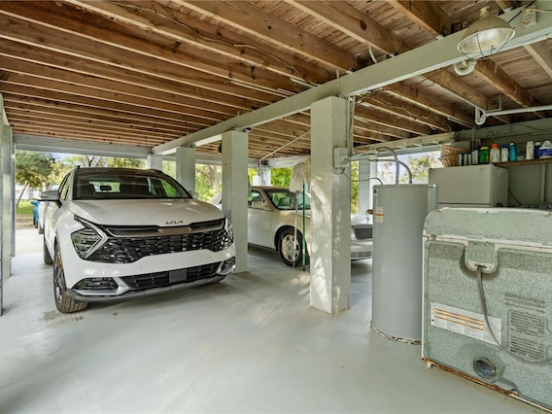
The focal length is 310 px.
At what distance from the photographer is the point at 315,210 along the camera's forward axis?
3.40 metres

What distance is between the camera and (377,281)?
109 inches

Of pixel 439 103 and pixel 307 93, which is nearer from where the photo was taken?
pixel 307 93

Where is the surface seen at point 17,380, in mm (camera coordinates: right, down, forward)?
(-1647, 1104, 1945)

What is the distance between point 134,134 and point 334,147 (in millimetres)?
5151

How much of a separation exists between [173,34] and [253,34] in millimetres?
658

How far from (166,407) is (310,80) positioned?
3213mm

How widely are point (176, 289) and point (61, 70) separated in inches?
113

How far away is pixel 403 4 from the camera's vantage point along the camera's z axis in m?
2.17

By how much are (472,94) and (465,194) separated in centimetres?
161

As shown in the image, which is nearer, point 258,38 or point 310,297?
point 258,38

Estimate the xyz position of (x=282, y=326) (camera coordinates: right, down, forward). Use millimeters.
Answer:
(57, 1101, 2858)

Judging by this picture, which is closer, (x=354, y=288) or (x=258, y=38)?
(x=258, y=38)

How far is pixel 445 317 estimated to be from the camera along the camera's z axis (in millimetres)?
2071

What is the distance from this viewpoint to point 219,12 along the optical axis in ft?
7.53

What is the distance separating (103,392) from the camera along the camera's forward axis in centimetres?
185

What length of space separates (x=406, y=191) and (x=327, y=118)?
3.87 feet

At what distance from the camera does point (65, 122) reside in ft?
19.0

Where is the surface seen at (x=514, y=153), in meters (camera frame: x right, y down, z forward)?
(3.77, -0.85, 4.94)

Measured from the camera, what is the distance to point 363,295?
377 centimetres

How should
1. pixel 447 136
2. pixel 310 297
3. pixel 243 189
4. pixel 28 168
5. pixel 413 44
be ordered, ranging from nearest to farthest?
pixel 413 44, pixel 310 297, pixel 243 189, pixel 447 136, pixel 28 168

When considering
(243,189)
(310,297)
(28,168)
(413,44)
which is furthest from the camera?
(28,168)

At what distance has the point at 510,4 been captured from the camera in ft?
7.14
